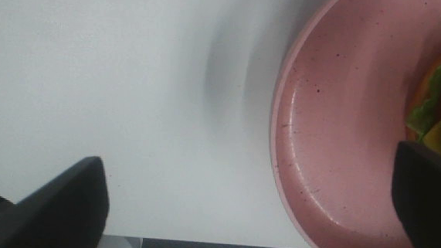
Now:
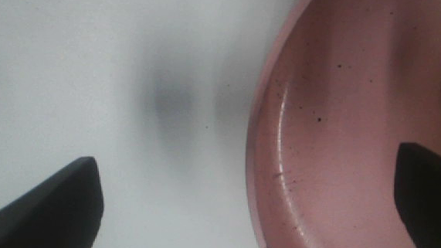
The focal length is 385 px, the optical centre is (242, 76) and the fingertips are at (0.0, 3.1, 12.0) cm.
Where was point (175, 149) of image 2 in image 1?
[214, 100]
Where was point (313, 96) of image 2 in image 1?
[317, 73]
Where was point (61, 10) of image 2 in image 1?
out of view
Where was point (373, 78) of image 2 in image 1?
[358, 66]
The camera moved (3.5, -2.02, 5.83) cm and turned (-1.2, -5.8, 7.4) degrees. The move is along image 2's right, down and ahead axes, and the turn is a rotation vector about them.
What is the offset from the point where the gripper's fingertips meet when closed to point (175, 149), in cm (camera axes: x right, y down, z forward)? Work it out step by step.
Same point in image 1: (214, 100)
Lens distortion: small
Without the rotation = (214, 100) rotated by (1.2, 5.8, -7.4) degrees = (256, 93)
Disparity in x = 256 − 175 = 81 px
Pixels from centre = 256 − 242 = 14 px
Depth = (focal length × move right − pixels from centre × move ahead) / disparity = (385 × 3.5 − 14 × 5.83) / 81 = (1347.5 − 81.62) / 81 = 1265.88 / 81 = 15.6 cm
Right of the camera = (x − centre x) × depth / focal length = (175 − 242) × 15.6 / 385 = -2.7 cm
Down from the camera = (y − centre y) × depth / focal length = (149 − 76) × 15.6 / 385 = 3.0 cm
From the fingertips = (right, down, depth) − fingertips = (-2.7, 3.0, 15.6) − (0.0, 3.1, 12.0) = (-2.7, -0.1, 3.6) cm
Would closing now pinch that exact spot? no
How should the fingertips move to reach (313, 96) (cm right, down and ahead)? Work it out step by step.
Same point in image 1: (317, 73)
Lens distortion: small
Without the rotation = (317, 73) rotated by (1.2, 5.8, -7.4) degrees = (357, 52)
Disparity in x = 357 − 313 = 44 px
Pixels from centre = 357 − 242 = 115 px
Depth = (focal length × move right − pixels from centre × move ahead) / disparity = (385 × 3.5 − 115 × 5.83) / 44 = (1347.5 − 670.45) / 44 = 677.05 / 44 = 15.4 cm
Right of the camera = (x − centre x) × depth / focal length = (313 − 242) × 15.4 / 385 = 2.8 cm
Down from the camera = (y − centre y) × depth / focal length = (96 − 76) × 15.4 / 385 = 0.8 cm
From the fingertips = (right, down, depth) − fingertips = (2.8, 0.8, 15.4) − (0.0, 3.1, 12.0) = (2.8, -2.3, 3.4) cm
Would closing now pinch that exact spot? no
